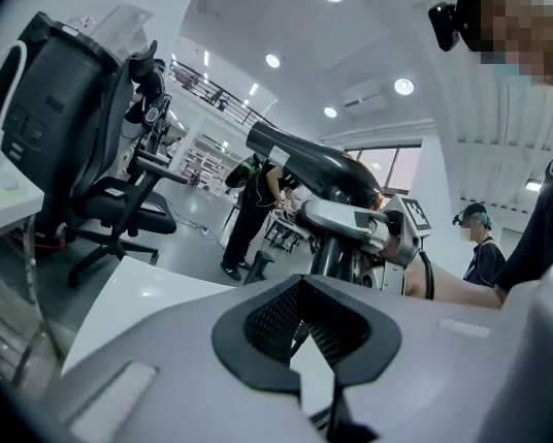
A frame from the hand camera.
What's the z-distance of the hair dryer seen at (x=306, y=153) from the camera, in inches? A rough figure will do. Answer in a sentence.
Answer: The camera is separated from the hair dryer seen at (x=306, y=153) by 8 inches.
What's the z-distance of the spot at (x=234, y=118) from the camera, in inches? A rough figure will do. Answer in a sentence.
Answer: The camera is separated from the spot at (x=234, y=118) by 184 inches.
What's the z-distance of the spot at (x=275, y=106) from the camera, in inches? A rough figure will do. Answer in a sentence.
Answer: The camera is separated from the spot at (x=275, y=106) by 197 inches.
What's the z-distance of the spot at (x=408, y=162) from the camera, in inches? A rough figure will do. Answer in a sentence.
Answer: The camera is separated from the spot at (x=408, y=162) by 133 inches.
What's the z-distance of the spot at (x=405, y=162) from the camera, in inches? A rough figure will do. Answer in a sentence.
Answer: The camera is separated from the spot at (x=405, y=162) by 135 inches.
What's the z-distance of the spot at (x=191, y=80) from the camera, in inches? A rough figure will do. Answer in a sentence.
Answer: The camera is separated from the spot at (x=191, y=80) by 151 inches.
